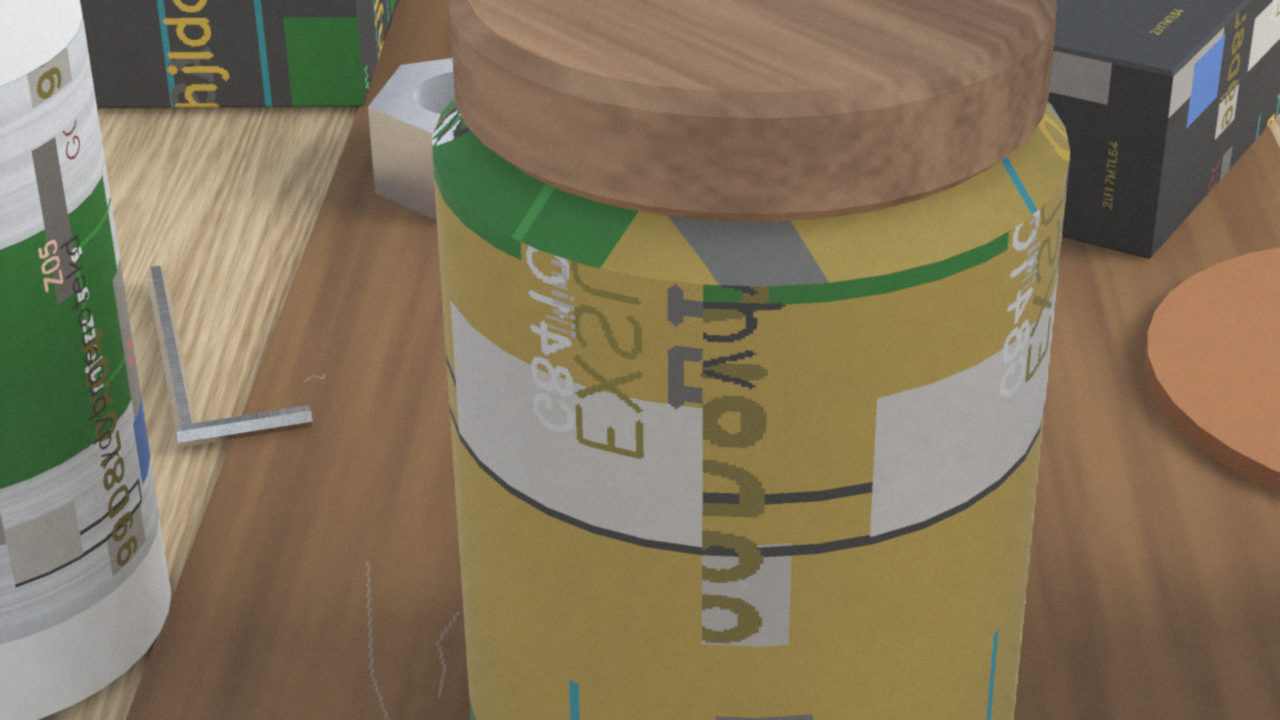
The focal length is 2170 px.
What is the distance between the hex key seen at column 182, row 391 and the point at column 146, row 400, measured point to point? Measure in cm.
The point at column 146, row 400 lies at a distance from the hex key seen at column 182, row 391 of about 1.1 cm.
What is the distance between the point at column 1003, row 434 and the point at column 1037, row 588, measured point to point? Measure in cm.
The point at column 1037, row 588 lies at a distance from the point at column 1003, row 434 of about 9.3 cm.
What is the distance between the point at column 600, row 194 and the point at column 494, row 358, measured point to point? Measure in cm.
The point at column 494, row 358 lies at a distance from the point at column 600, row 194 of about 2.9 cm.
What is the distance between the point at column 96, row 231 and the point at column 231, row 13, measured point to point? Measure in cm.
The point at column 231, row 13 lies at a distance from the point at column 96, row 231 of about 20.0 cm.
Need depth of the hex key seen at column 182, row 391 from the camera. Measure in cm.
The camera is separated from the hex key seen at column 182, row 391 by 38.9 cm.
How far away from the viewer does the point at column 1037, row 588 sit? Measure in cm.
The camera sees the point at column 1037, row 588 at a depth of 34.2 cm.
Which is further into the scene, the point at column 231, row 13 or the point at column 1003, row 434?
Of the point at column 231, row 13 and the point at column 1003, row 434, the one sitting further away is the point at column 231, row 13.
depth from camera for the point at column 494, row 358
Measure in cm.
The distance from the camera to the point at column 494, row 358 comes out to 25.1 cm.
